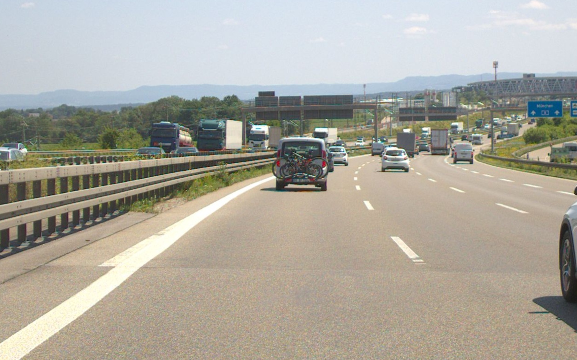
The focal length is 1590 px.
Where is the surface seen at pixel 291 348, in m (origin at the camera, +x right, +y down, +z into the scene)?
(0.02, 1.25, 11.92)

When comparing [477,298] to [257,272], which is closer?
[477,298]

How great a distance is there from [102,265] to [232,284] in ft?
8.53

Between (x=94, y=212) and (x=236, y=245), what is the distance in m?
5.97

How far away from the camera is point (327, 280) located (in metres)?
17.7

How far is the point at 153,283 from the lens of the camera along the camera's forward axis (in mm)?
17342

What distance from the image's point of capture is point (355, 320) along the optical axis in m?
13.9

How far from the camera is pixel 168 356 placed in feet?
37.5

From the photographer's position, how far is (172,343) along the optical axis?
39.9 feet

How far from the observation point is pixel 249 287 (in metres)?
16.9

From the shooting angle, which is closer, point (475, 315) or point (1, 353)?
point (1, 353)

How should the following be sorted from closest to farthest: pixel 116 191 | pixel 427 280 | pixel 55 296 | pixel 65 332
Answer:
pixel 65 332, pixel 55 296, pixel 427 280, pixel 116 191

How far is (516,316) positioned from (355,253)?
26.3ft

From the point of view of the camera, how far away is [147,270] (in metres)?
18.7

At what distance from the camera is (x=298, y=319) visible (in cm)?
1380

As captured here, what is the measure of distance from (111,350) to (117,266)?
7.56m

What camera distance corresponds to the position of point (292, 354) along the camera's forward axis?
11.5 m

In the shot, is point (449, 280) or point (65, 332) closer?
point (65, 332)

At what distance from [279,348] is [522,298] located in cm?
477

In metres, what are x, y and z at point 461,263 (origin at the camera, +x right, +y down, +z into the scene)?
(2.26, 1.09, 20.84)

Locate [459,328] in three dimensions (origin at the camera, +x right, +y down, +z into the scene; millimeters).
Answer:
(1439, 1238, 13390)

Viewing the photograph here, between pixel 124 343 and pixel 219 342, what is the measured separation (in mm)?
730

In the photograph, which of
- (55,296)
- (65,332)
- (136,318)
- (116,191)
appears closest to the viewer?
(65,332)
